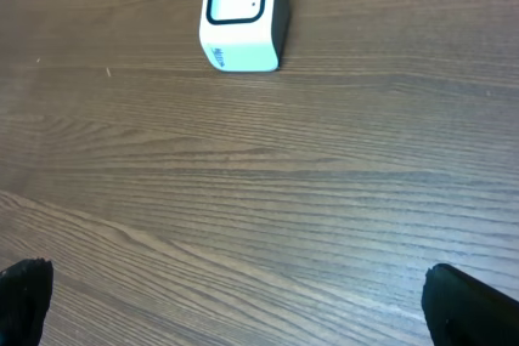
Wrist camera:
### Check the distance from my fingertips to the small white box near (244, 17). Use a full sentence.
The small white box sits 37.7 cm from the gripper's fingertips.

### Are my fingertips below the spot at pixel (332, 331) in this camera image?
No.

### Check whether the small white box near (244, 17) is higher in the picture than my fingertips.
Yes.

